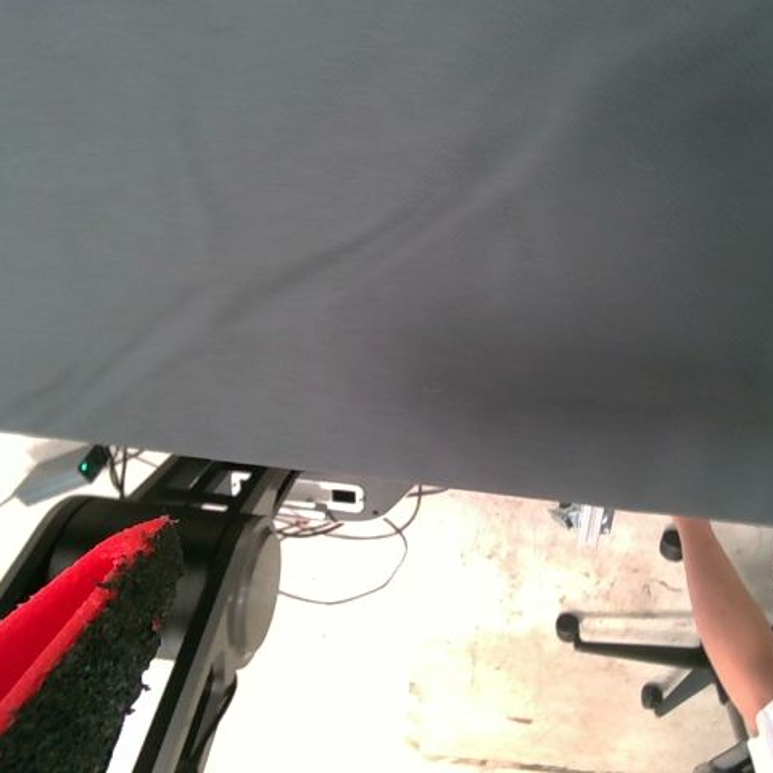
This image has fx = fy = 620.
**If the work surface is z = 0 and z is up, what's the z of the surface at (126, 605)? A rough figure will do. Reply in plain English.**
The surface at (126, 605) is 10 cm above the work surface.

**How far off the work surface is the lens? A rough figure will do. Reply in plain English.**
The lens's height over the work surface is 15 cm.

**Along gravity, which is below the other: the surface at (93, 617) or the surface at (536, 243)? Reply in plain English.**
The one that's lower is the surface at (536, 243).

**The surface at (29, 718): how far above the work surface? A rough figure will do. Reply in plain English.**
Measured up from the work surface, the surface at (29, 718) is at 12 cm.

